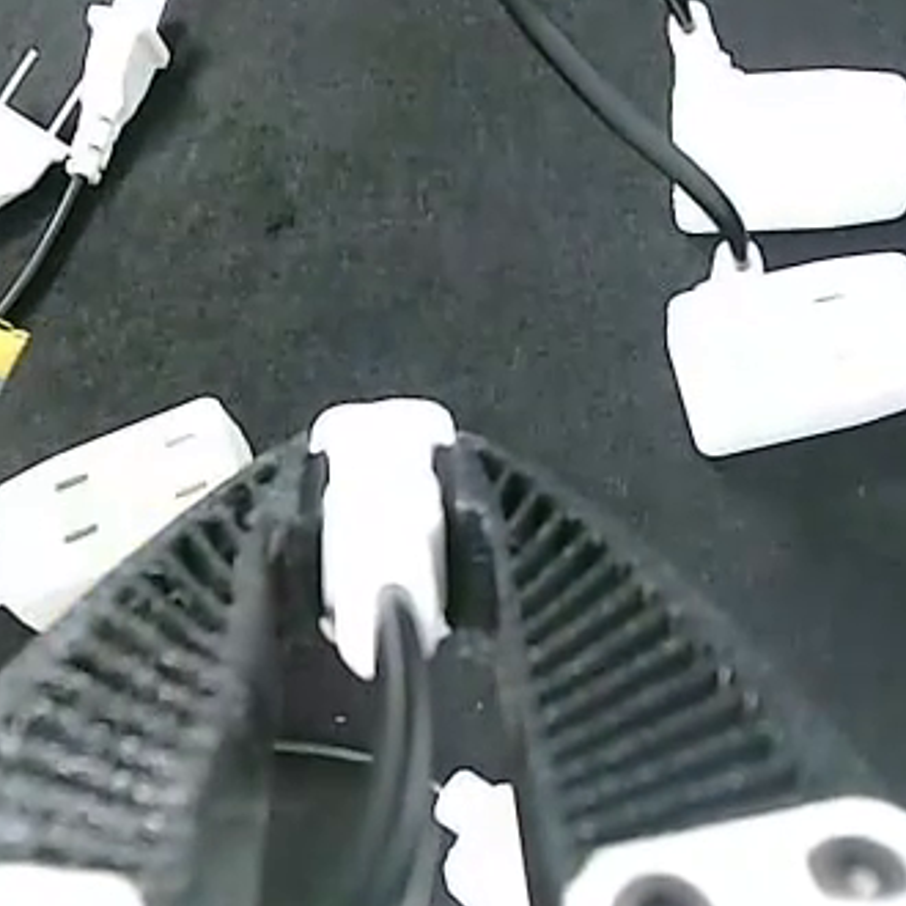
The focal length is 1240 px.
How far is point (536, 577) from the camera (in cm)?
10.9
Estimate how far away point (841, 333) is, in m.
0.237
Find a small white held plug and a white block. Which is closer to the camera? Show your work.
Small white held plug: pixel (380, 558), depth ≈ 11.7 cm
White block: pixel (800, 152), depth ≈ 25.2 cm
Depths: 11.7 < 25.2
Closer to the camera: small white held plug
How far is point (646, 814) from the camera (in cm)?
8.4
